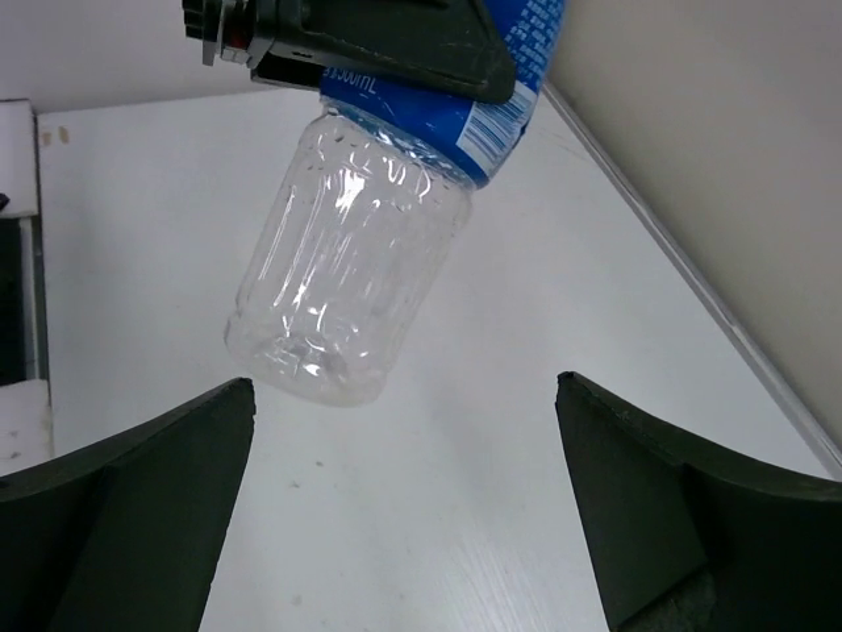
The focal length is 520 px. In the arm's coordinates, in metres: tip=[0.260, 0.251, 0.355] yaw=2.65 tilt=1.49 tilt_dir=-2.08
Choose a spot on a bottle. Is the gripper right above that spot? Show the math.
Bottle: at (372, 204)
Going straight down, the gripper lands at: (345, 576)
Gap right in the image ~ -0.013 m, ignoring height (the point only appears right of the landing spot because of the viewpoint)
Gap up in the image ~ 0.060 m
Image right, in the arm's axes = (cos(yaw), sin(yaw)) = (cos(2.65), sin(2.65)) = (-0.882, 0.472)
Image up, in the arm's axes = (-sin(yaw), cos(yaw)) = (-0.472, -0.882)
Move = gap right * image right + gap up * image up = -0.013 * (-0.882, 0.472) + 0.060 * (-0.472, -0.882) = (-0.017, -0.059) m
New position = tip + move = (0.260, 0.251) + (-0.017, -0.059) = (0.243, 0.192) m
Length of the move = sqrt((-0.017)**2 + (-0.059)**2) = 0.061 m
Lined up (within 0.02 m)? 0.061 >= 0.02, so no
